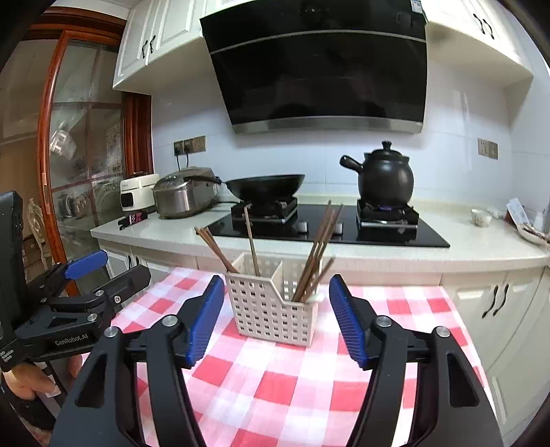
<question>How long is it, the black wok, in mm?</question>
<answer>249mm</answer>
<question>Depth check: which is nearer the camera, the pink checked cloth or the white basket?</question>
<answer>The pink checked cloth</answer>
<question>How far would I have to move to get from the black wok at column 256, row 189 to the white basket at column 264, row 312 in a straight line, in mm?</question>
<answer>462mm</answer>
